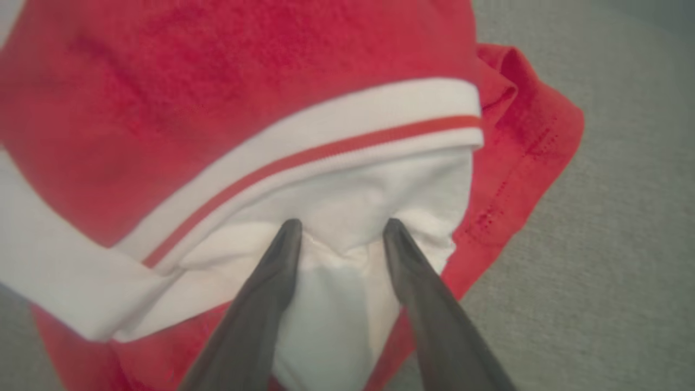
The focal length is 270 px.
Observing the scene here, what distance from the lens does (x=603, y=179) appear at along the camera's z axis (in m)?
0.130

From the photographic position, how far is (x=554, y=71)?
155mm

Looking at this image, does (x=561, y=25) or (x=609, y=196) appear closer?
(x=609, y=196)

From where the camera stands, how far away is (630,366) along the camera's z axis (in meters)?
0.102

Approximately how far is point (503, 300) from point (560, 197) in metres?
0.059

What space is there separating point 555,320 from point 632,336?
0.123 ft

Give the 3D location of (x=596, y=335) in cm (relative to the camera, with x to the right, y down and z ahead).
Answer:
(10.3, 5.3, 10.5)

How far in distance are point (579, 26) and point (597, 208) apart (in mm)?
148

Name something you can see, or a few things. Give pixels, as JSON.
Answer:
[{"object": "garment", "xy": [217, 81]}]

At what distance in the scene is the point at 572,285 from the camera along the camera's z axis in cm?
11.0

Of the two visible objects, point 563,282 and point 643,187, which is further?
point 643,187

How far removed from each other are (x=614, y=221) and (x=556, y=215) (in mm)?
32

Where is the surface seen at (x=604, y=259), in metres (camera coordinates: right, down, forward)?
(0.116, 0.023, 0.115)

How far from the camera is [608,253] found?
0.382ft

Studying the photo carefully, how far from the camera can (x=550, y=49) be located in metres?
0.164

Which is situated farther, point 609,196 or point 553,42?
point 553,42

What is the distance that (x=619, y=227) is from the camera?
0.122 meters

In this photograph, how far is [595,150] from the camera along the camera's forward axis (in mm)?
136
